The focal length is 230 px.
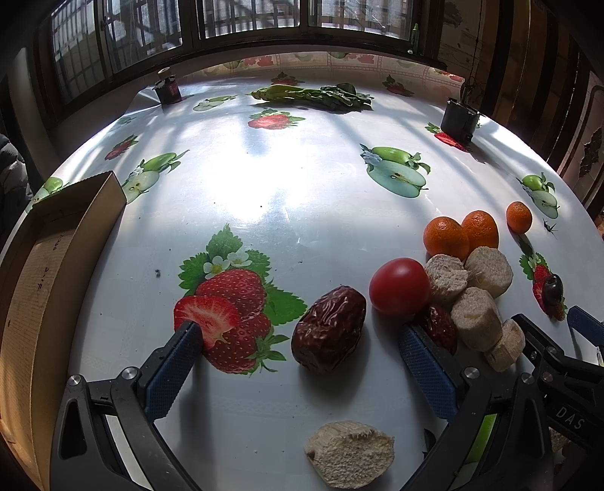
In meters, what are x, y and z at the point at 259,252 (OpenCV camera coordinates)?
(-0.025, -0.001, 0.142)

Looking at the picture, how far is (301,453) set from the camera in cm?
7.6

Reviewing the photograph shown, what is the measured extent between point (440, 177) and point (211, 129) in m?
0.29

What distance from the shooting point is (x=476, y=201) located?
0.585ft

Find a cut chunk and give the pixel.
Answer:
(349, 453)

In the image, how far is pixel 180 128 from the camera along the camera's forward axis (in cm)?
28.1

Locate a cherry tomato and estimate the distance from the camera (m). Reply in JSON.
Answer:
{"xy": [399, 286], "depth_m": 0.101}

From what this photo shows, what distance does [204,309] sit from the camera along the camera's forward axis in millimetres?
119

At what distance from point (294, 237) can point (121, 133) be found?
47.7 centimetres

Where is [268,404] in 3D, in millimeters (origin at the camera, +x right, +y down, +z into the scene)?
(-15, 70, 91)

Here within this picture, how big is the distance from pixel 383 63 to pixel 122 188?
0.59m

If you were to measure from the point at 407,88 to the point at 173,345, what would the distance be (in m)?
0.65

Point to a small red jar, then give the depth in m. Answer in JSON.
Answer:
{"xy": [168, 89], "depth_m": 0.387}

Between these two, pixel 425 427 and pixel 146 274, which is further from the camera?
pixel 146 274

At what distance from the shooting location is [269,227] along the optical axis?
154 millimetres

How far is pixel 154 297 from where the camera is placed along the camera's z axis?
122 mm

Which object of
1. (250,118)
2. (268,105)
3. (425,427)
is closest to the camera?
(425,427)

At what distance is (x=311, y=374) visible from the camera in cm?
10.0

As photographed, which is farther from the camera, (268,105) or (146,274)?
(268,105)

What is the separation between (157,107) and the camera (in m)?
0.41

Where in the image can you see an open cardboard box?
(57, 242)

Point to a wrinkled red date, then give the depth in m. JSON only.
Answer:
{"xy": [328, 329], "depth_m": 0.089}
